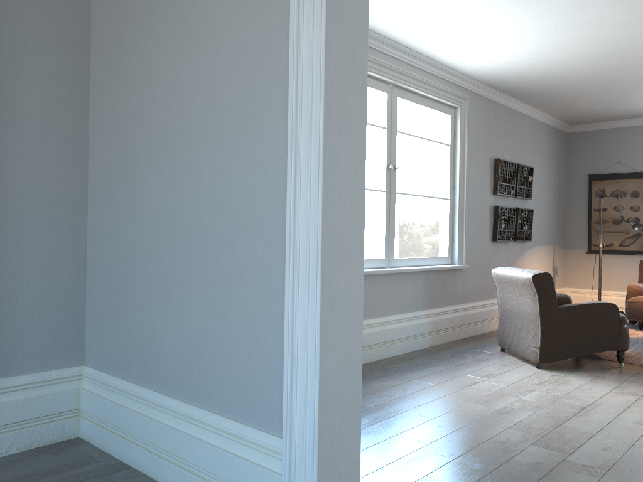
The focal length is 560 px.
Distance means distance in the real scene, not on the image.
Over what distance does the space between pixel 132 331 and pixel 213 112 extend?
111cm

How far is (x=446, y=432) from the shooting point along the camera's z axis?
301cm

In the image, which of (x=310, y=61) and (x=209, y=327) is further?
(x=209, y=327)

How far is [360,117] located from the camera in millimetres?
1923

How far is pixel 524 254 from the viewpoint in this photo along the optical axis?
7.14m

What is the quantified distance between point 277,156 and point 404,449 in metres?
1.66

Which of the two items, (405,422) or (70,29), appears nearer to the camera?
(70,29)

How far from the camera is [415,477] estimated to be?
2440mm

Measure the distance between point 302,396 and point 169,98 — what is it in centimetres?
140

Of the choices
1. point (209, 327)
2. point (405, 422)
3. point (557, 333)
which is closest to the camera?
point (209, 327)

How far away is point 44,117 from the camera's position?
9.00 feet

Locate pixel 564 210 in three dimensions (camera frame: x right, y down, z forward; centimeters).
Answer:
(357, -40, 820)

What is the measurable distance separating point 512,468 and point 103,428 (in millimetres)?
1940

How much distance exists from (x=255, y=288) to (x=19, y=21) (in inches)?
71.8

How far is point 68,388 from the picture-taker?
2.82m

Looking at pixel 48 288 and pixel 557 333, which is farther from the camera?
pixel 557 333

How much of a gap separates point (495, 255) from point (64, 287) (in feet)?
16.3

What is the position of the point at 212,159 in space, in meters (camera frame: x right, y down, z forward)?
(-0.43, -0.31, 2.19)

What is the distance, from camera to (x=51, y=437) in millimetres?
2748

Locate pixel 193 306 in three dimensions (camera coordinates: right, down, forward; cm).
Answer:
(-52, 28, 227)

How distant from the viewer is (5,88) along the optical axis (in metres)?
2.61

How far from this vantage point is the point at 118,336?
105 inches

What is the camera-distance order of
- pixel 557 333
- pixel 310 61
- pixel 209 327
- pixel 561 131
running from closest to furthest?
pixel 310 61, pixel 209 327, pixel 557 333, pixel 561 131
